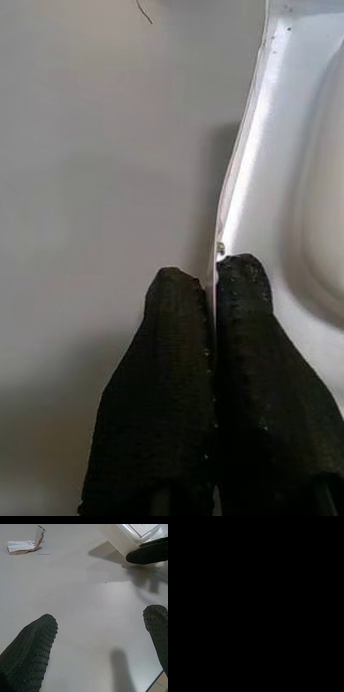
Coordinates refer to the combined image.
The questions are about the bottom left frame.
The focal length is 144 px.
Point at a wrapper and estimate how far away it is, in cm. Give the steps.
Position in the image: (25, 545)
Opposite edges: (9, 553), (44, 533)
Size in the image = √((44 - 9)² + (553 - 533)²) = 40 px
Physical size ≈ 7.7 cm
Depth = focal length · physical size / size in the image = 144 · 7.7 / 40 = 27.7 cm
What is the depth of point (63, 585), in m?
0.20
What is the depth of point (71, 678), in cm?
12.4
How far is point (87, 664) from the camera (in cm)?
13.2
